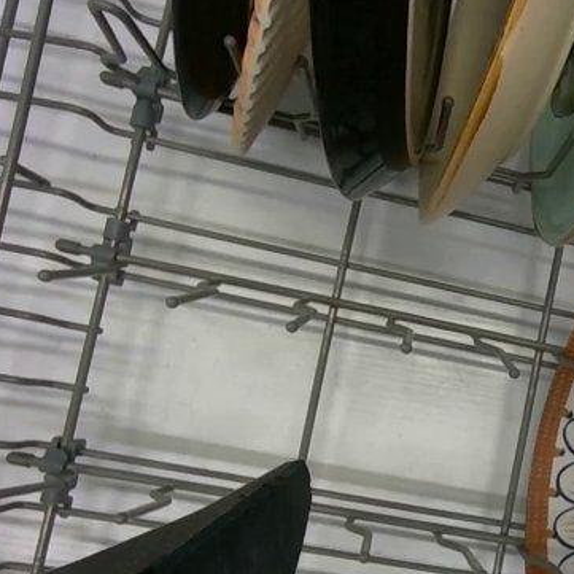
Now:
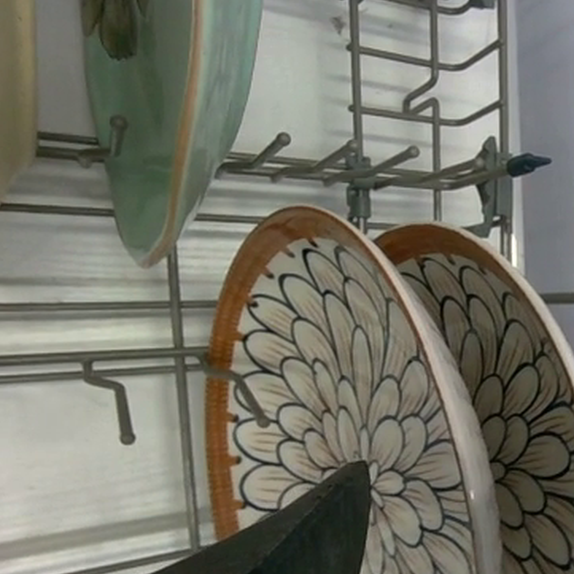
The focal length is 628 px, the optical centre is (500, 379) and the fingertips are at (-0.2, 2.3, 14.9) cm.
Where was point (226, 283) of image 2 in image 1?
out of view
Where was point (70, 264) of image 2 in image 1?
[478, 269]
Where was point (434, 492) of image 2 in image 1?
out of view
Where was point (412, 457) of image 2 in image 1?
out of view
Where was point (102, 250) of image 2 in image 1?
[502, 262]
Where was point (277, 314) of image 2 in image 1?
out of view
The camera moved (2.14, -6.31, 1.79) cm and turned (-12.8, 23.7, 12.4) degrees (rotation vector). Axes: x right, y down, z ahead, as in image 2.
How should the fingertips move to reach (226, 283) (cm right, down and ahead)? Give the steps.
Match in image 1: out of view, so can't triangulate
Estimated depth ≈ 26.3 cm
Right of the camera = (x − centre x) × depth ÷ focal length = (226 − 500) × 26.3 ÷ 628 = -11.5 cm
Down from the camera = (y − centre y) × depth ÷ focal length = (283 − 379) × 26.3 ÷ 628 = -4.0 cm
From the fingertips = (right, down, depth) − fingertips = (-11.5, -4.0, 26.3) − (-0.2, 2.3, 14.9) = (-11.3, -6.3, 11.4) cm
Between the fingers? no
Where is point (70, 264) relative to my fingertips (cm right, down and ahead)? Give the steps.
Match in image 1: (478, 269)
Lens distortion: small
Without the rotation = (478, 269) rotated by (12.8, -23.7, -12.4) degrees = (139, 132)
Parallax in y = 132 − 264 = -132 px
Pixels from centre = 132 − 379 = -247 px
Depth = (focal length × move down − pixels from centre × move ahead) ÷ parallax = (628 × (-6.31) − (-247) × 1.79) ÷ (-132) = (-3962.68 − (-442.13)) ÷ (-132) = -3520.55 ÷ (-132) = 26.7 cm
Right of the camera ≈ -18.5 cm
Down from the camera ≈ -4.9 cm
From the fingertips = (right, down, depth) − fingertips = (-18.5, -4.9, 26.7) − (-0.2, 2.3, 14.9) = (-18.3, -7.2, 11.8) cm
Between the fingers? no
